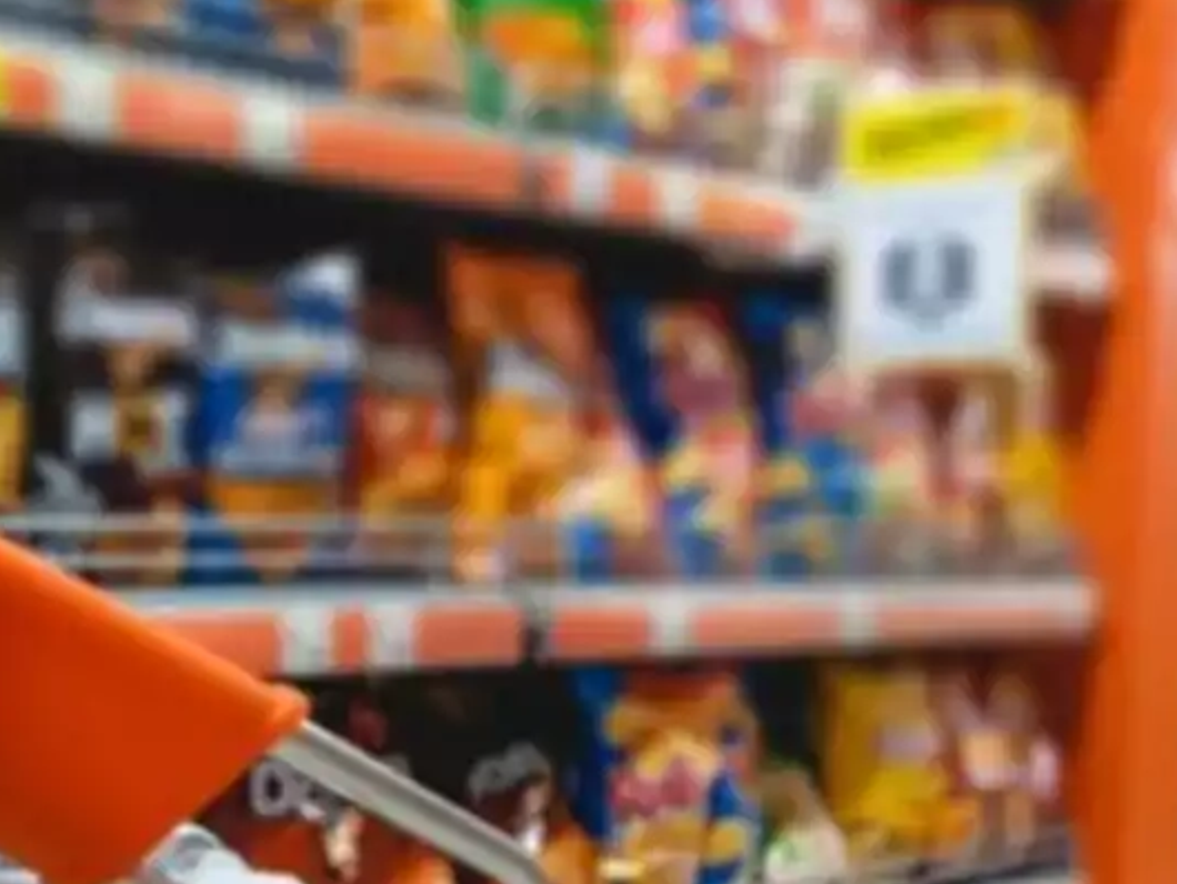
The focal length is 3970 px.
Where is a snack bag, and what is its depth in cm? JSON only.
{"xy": [114, 392], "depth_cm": 304.0}
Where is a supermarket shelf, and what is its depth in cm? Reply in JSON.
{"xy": [802, 616], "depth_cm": 360.0}
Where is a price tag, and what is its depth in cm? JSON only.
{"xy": [936, 229], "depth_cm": 363.6}
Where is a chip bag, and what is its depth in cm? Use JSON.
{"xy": [274, 420], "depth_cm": 316.3}
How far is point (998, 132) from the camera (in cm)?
363.0
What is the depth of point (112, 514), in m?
3.027
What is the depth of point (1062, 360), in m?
4.193
